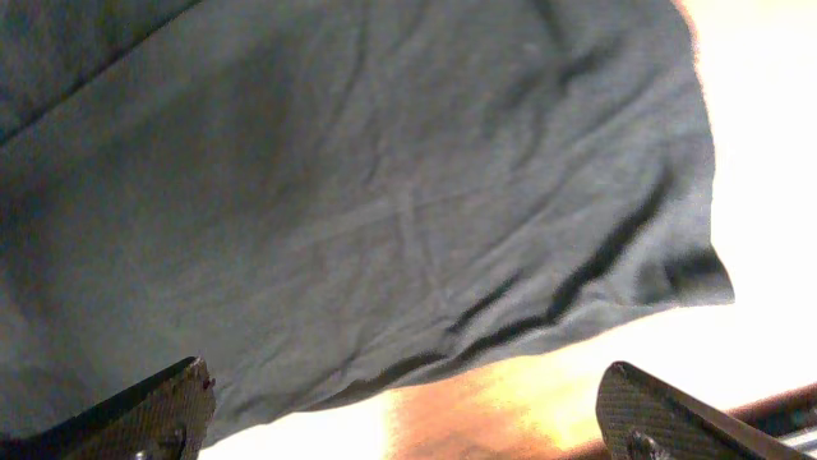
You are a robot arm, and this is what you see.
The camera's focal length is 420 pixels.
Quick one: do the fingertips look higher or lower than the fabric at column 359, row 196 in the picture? Lower.
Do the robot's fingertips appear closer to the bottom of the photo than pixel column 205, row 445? No.
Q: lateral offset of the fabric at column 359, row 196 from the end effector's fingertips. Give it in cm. Left: 2.8 cm.
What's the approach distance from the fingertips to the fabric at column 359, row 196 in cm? 16.3 cm.
